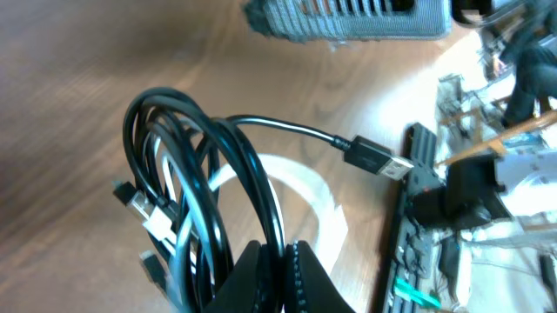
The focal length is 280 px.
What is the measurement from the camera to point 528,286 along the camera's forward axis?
1871 mm

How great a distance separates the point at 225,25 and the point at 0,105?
0.326 m

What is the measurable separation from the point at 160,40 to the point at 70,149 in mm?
204

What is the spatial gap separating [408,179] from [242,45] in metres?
0.375

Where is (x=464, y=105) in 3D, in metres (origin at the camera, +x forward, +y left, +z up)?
(2.414, -1.583, 0.442)

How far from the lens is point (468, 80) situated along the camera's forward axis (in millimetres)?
2516

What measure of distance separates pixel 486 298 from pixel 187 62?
2.109 metres

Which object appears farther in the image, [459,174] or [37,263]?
[459,174]

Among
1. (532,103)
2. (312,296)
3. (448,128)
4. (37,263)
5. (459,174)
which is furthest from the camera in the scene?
(448,128)

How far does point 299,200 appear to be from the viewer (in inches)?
16.42

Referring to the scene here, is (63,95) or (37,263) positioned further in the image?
(63,95)

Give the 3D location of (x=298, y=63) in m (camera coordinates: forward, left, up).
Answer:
(0.528, -0.033, 0.176)

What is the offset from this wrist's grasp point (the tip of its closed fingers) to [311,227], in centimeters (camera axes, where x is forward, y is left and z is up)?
(31.3, -4.5, -6.8)

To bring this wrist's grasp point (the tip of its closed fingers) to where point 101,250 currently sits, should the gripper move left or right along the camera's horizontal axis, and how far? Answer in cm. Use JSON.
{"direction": "left", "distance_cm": 18.6}

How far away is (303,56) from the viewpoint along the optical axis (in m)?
0.540

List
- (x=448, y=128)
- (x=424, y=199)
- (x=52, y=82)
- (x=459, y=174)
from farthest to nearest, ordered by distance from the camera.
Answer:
(x=448, y=128), (x=424, y=199), (x=459, y=174), (x=52, y=82)

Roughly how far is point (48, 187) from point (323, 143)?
37.1cm

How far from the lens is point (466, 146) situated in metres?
2.153

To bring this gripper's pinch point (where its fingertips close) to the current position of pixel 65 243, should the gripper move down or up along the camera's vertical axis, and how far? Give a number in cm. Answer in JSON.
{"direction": "down", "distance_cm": 5.4}

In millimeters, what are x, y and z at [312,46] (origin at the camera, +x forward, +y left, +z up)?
(563, -63, 221)

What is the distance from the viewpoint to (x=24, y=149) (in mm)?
298

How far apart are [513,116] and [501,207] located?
160.0 centimetres

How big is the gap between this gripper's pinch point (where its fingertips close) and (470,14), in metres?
0.142

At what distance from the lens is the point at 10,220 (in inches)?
10.73

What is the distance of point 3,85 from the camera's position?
313 millimetres

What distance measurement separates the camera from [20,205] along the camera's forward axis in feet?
0.917

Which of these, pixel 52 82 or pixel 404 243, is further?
pixel 404 243
